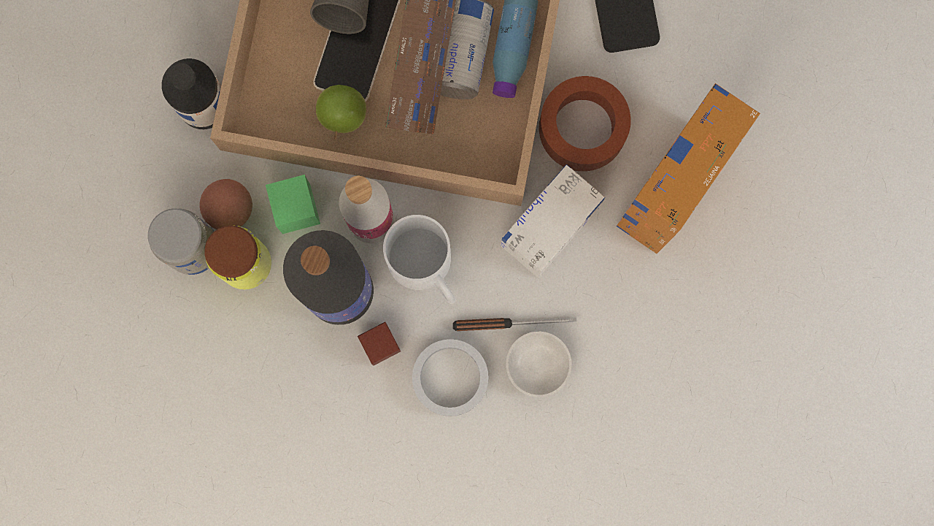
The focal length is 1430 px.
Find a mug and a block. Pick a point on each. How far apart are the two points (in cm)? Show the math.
Mug: pixel (419, 254), depth ≈ 184.9 cm
Block: pixel (292, 204), depth ≈ 179.5 cm
Difference in the image plane ≈ 16.9 cm
Depth difference = 184.9 - 179.5 = 5.4 cm
Distance = √(difference in the image plane² + depth difference²) = √(16.9² + 5.4²) = 17.7 cm
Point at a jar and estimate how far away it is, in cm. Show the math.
Position in the image: (238, 257)
Opposite edges: (219, 276), (257, 238)
Span in the image = √((257 - 219)² + (276 - 238)²) = 54 px
True span ≈ 6.5 cm
Distance from the camera = focal length × true span / span in the image = 1430 × 6.5 / 54 = 172.1 cm
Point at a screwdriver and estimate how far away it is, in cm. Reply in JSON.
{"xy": [501, 323], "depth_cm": 182.9}
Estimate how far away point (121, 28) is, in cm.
189.1
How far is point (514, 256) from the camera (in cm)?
184.2
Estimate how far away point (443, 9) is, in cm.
175.7
